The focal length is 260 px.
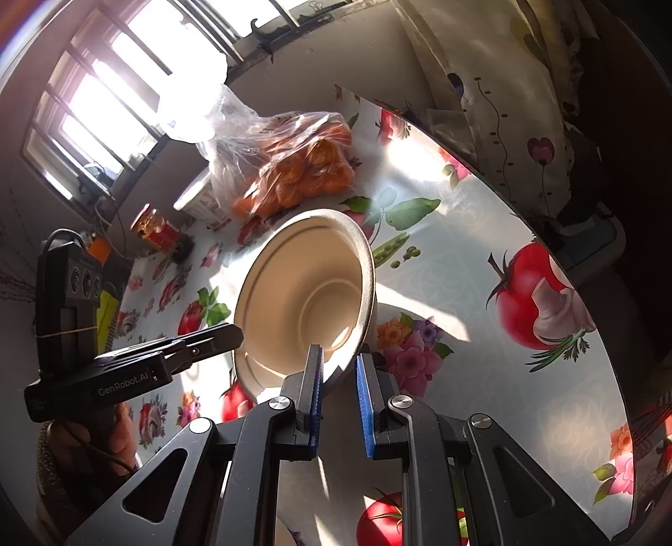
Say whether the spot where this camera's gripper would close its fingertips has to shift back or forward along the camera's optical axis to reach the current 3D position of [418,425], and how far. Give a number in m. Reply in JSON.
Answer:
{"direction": "back", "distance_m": 0.063}

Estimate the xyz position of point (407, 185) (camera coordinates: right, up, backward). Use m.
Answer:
(0.071, 0.098, -0.233)

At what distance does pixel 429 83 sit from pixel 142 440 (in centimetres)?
87.2

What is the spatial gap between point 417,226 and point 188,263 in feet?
1.379

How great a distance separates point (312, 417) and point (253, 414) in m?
0.019

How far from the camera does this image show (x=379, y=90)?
0.443 meters

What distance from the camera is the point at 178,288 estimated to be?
409 mm

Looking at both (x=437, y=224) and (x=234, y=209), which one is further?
(x=234, y=209)

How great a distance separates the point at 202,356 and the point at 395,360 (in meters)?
0.131

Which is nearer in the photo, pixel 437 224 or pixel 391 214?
pixel 437 224

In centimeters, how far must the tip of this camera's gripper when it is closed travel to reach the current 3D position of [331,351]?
5.0

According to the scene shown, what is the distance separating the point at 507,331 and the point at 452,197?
0.389ft

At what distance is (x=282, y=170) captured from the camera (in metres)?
0.280

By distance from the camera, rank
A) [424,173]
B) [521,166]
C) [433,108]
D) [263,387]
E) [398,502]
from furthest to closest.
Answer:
[433,108] → [521,166] → [424,173] → [263,387] → [398,502]

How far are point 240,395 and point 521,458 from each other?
0.223 metres

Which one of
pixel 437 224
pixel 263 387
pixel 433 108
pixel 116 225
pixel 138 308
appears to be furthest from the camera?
pixel 116 225

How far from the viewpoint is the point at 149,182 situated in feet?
1.746

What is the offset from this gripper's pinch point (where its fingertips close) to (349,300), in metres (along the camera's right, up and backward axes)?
(0.009, 0.026, -0.055)

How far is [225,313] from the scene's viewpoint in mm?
287

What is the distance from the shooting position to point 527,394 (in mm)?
105

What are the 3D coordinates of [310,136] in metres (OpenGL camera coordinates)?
(-0.030, 0.179, -0.272)

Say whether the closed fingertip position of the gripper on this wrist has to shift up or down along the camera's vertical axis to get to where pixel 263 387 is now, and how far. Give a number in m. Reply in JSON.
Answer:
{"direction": "down", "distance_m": 0.032}

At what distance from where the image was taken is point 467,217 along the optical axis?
0.176m

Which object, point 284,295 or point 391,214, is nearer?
point 284,295

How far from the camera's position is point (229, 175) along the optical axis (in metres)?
0.320

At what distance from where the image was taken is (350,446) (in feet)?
0.471

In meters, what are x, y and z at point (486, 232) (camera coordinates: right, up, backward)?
(0.109, 0.038, -0.161)
